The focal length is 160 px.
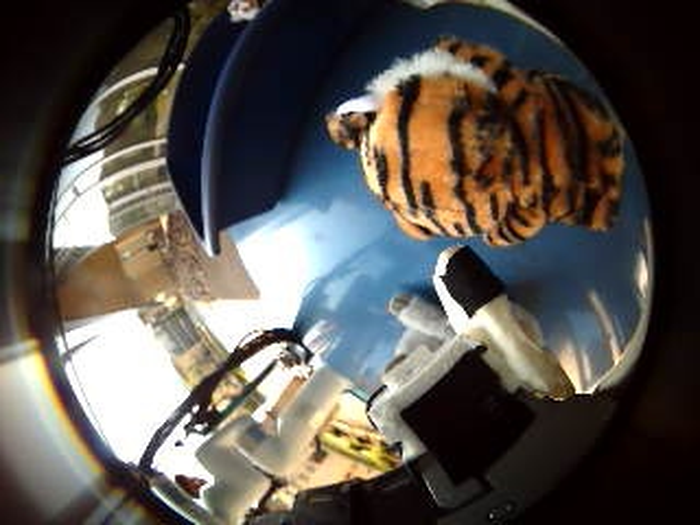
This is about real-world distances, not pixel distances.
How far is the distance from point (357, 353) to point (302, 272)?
0.16m

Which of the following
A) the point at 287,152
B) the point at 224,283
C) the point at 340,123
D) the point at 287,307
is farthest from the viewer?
the point at 224,283

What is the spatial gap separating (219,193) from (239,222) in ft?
0.15

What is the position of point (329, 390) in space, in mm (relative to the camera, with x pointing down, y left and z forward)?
(324, 48, 339)

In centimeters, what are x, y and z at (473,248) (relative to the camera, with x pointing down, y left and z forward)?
(-0.8, -9.9, 11.3)

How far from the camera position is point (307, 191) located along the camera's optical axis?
16.8cm

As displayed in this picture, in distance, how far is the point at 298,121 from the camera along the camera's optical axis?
0.13m

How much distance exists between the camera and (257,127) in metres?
0.10

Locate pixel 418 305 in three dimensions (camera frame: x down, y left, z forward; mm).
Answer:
(42, -62, 138)

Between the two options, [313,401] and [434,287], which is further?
[313,401]

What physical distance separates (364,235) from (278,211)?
4.70 inches

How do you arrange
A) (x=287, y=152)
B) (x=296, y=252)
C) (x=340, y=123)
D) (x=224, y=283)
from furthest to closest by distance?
(x=224, y=283)
(x=296, y=252)
(x=287, y=152)
(x=340, y=123)

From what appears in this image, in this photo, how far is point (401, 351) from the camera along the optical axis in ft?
0.44

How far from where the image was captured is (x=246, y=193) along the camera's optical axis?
133 millimetres

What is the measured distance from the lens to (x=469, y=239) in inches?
4.43

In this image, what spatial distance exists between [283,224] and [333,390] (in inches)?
15.77

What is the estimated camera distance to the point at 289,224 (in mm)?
200

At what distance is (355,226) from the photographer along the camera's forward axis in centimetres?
15.8

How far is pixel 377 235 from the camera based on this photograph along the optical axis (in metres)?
0.15

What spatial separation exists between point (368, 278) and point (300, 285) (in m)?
0.11

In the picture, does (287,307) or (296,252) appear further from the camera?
(287,307)

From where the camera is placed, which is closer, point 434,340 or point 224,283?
point 434,340

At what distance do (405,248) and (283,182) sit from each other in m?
0.15
